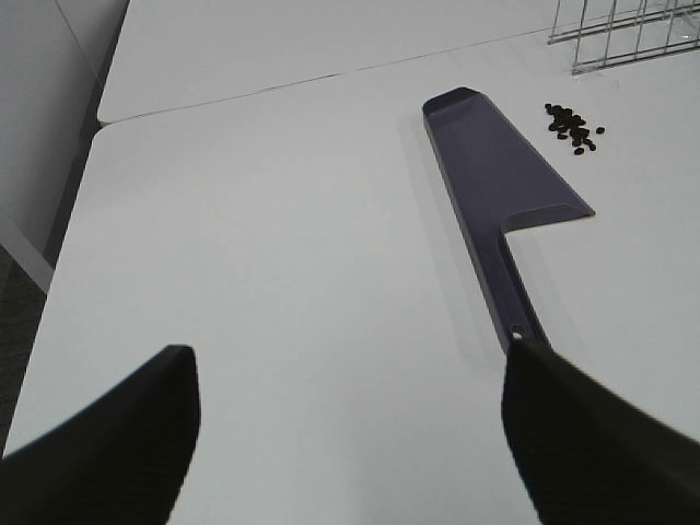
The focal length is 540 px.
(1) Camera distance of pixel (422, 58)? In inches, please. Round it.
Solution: 27 inches.
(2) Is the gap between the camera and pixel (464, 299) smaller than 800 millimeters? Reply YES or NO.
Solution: YES.
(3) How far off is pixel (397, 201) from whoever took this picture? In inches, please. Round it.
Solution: 21 inches.
